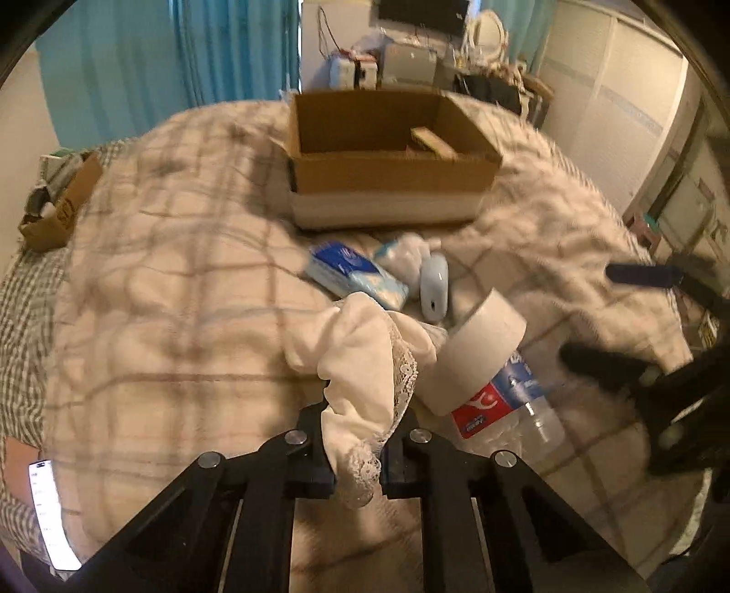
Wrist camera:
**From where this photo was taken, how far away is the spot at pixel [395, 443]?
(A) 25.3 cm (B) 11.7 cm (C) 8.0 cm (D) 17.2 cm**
(C) 8.0 cm

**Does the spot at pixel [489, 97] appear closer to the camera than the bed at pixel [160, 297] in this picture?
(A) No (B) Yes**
(A) No

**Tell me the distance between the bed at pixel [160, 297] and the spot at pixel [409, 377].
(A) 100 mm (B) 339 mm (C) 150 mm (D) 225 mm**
(C) 150 mm

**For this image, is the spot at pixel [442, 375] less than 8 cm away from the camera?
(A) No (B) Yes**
(A) No

